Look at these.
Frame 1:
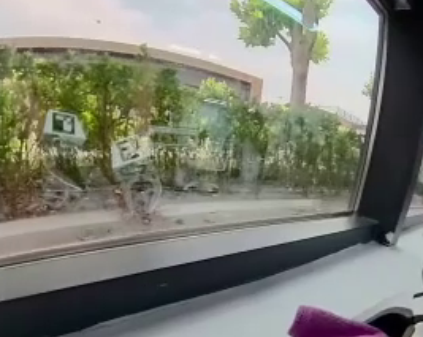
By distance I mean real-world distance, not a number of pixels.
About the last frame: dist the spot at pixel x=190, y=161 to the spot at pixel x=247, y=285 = 18.8 centimeters
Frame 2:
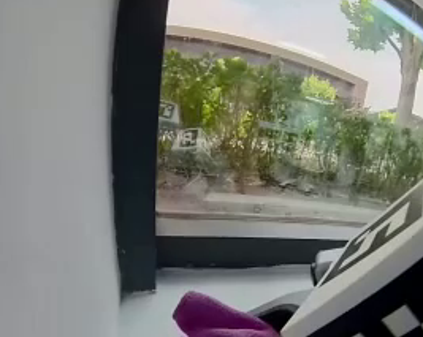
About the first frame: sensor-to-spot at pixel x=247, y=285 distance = 28.6 centimeters
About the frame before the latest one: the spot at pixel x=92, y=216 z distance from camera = 27.1 centimeters
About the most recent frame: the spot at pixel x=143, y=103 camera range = 22.4 centimeters
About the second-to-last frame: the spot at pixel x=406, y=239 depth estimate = 62.3 centimeters
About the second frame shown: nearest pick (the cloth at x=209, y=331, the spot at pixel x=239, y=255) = the cloth at x=209, y=331
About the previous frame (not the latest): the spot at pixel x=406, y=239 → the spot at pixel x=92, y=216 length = 85.5 centimeters
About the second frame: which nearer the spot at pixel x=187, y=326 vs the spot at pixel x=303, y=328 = the spot at pixel x=303, y=328
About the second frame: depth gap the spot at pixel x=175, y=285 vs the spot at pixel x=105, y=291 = 10.0 centimeters
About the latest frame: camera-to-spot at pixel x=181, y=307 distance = 15.3 centimeters
